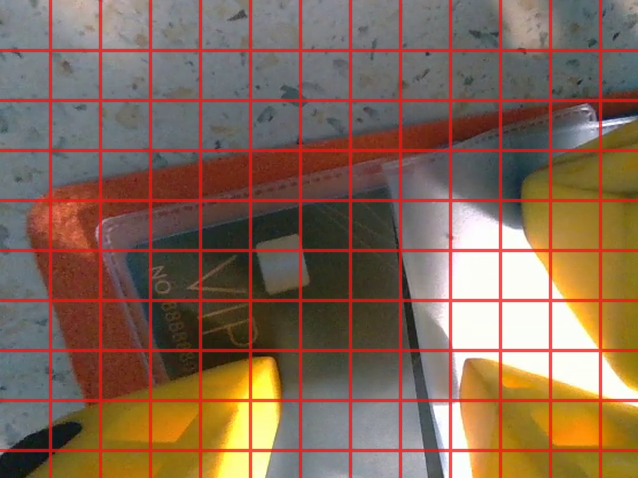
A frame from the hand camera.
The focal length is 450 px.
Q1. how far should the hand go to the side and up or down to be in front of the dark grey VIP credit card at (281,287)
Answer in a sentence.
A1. The lateral and vertical move bringing the gripper in line with the dark grey VIP credit card at (281,287) is 1.7cm to the left and 2.1cm up.

